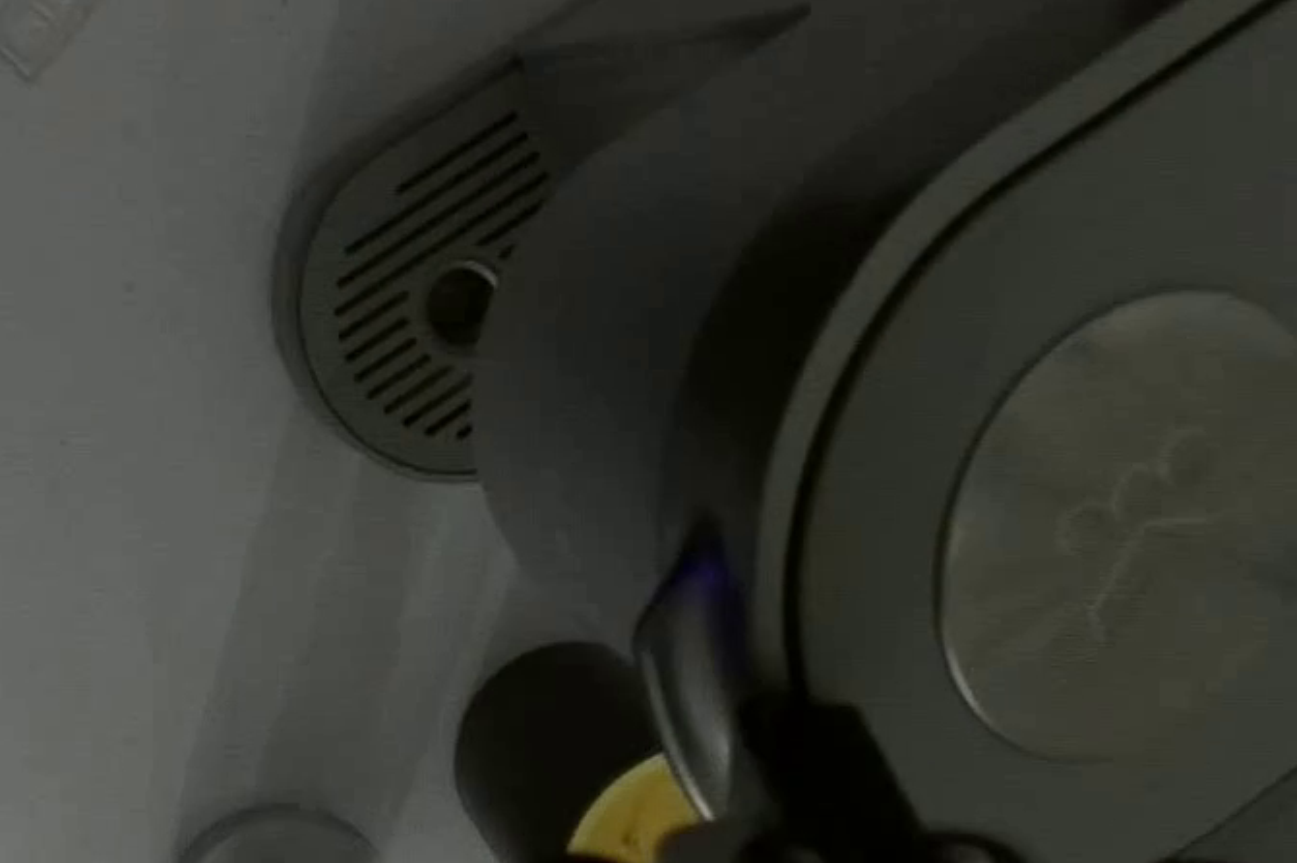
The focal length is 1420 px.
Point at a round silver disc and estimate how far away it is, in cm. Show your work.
Location: (1152, 494)
Edges: (984, 719), (1287, 328)
Apparent size = sqrt((1287 - 984)^2 + (719 - 328)^2) = 495 px
True size ≈ 6.4 cm
Distance from the camera = focal length * true size / apparent size = 1420 * 6.4 / 495 = 18.4 cm
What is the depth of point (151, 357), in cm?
42.6
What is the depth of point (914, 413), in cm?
17.1
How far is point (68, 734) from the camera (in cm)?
45.3
